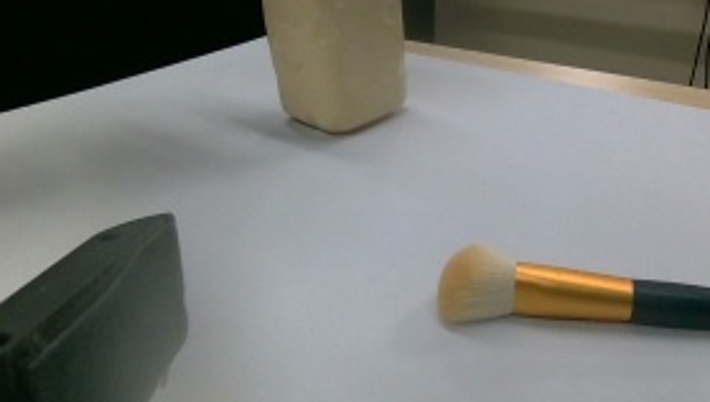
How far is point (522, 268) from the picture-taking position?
0.721 feet

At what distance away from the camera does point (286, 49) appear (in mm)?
395

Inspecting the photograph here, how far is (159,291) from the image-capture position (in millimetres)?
82

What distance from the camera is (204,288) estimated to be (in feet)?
0.881

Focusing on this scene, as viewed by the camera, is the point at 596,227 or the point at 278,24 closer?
the point at 596,227

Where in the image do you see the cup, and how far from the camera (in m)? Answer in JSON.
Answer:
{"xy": [332, 44], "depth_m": 0.369}

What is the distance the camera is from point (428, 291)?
246 millimetres

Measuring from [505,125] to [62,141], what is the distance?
349 millimetres

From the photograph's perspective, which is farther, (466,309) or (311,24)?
(311,24)

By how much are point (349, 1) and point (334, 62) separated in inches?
1.61

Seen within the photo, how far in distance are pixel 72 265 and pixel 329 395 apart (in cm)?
14.7

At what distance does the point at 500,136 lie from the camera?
0.376 m

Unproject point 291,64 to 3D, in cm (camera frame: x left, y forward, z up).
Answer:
(4.4, 39.8, 9.7)

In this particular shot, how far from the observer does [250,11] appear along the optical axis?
1018mm

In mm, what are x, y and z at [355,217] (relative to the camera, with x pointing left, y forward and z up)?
(-1, 307, -9)

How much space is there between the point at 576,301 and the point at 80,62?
0.833 m

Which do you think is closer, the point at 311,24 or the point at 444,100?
the point at 311,24

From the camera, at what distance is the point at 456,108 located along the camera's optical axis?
1.403ft
